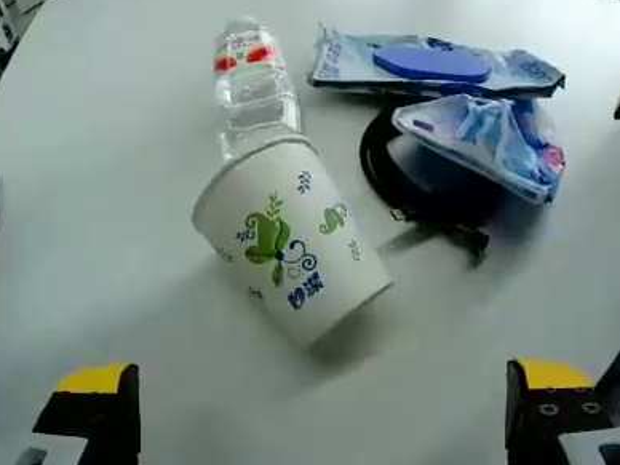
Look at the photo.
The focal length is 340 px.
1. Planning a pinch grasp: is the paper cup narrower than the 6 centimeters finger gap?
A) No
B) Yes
A
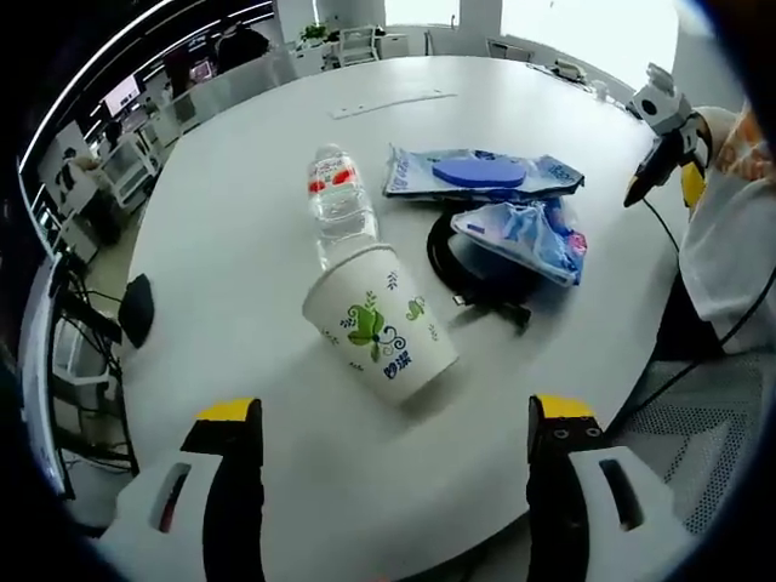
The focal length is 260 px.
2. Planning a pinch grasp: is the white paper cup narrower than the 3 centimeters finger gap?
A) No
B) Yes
A
